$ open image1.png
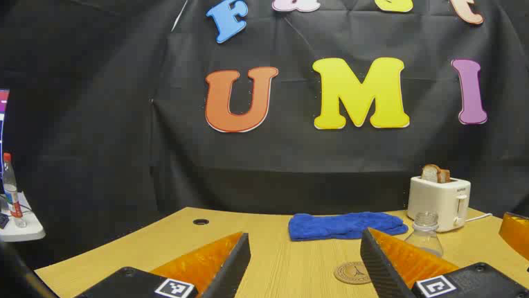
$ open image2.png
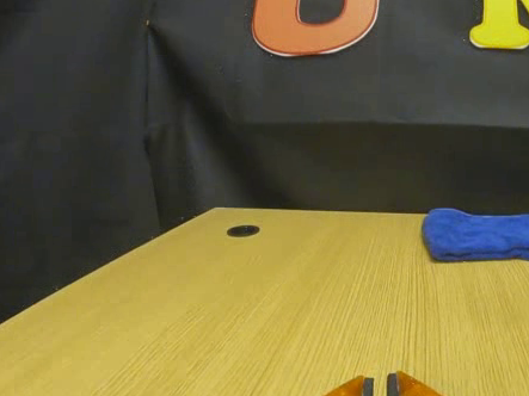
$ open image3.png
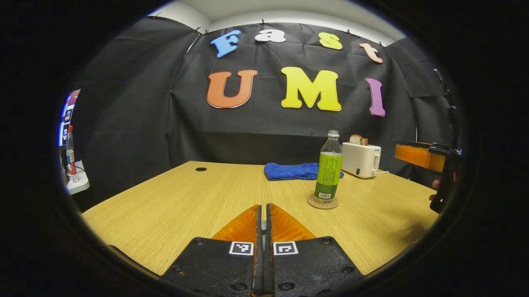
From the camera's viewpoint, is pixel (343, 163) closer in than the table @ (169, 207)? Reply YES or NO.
NO.

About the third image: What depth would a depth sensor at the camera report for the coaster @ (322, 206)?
I'd say 11.0 inches.

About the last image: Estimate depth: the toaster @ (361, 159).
17.7 inches from the camera.

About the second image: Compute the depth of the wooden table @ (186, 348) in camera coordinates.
Estimated at 11.7 inches.

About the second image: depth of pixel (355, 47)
Looks like 25.4 inches.

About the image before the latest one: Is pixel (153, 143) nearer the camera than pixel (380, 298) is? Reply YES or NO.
NO.

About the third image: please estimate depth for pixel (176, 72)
It's roughly 26.0 inches from the lens.

